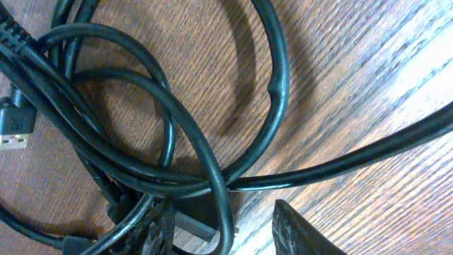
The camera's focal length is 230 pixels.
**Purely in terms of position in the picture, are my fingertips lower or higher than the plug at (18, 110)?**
lower

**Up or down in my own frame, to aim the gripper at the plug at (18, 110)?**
up

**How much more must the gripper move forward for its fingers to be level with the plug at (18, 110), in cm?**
4.2

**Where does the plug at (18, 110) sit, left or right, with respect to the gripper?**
left

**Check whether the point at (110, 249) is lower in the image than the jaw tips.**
yes

